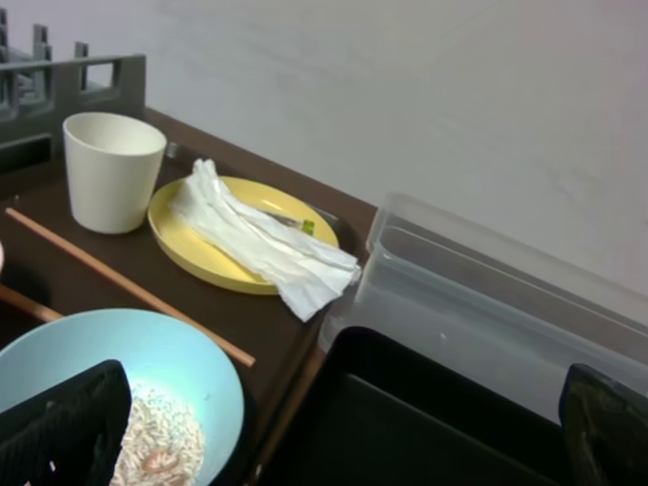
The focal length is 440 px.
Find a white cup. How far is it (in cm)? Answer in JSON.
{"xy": [119, 137], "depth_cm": 37.2}
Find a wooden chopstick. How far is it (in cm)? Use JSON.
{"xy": [33, 224], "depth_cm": 35.0}
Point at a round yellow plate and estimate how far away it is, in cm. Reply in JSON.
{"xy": [191, 251], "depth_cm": 39.2}
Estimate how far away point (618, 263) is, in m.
0.585
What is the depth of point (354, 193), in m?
0.631
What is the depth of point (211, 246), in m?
0.409
